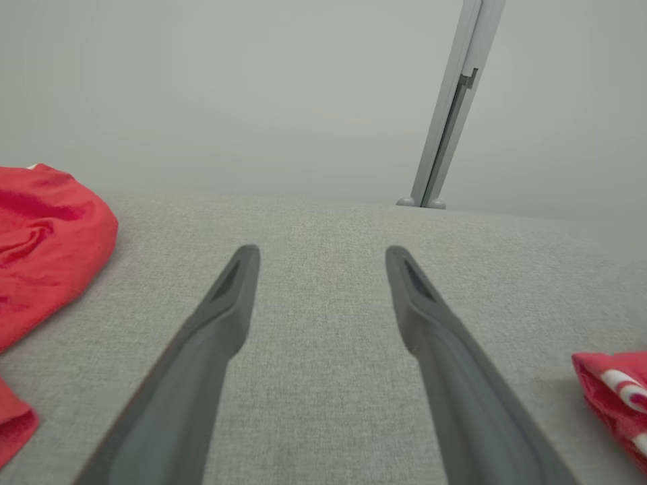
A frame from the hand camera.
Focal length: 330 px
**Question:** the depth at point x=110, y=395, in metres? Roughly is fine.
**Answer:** 0.17 m

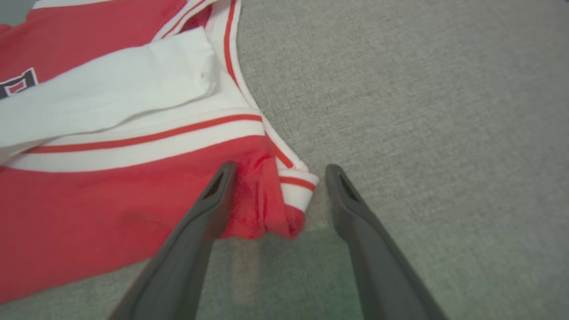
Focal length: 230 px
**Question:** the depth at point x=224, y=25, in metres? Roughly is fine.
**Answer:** 0.15 m

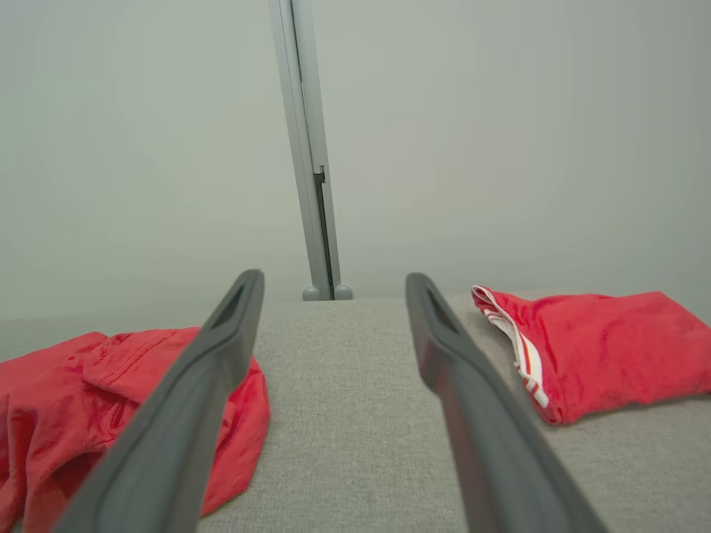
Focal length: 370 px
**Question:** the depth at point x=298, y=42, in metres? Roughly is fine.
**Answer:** 0.60 m

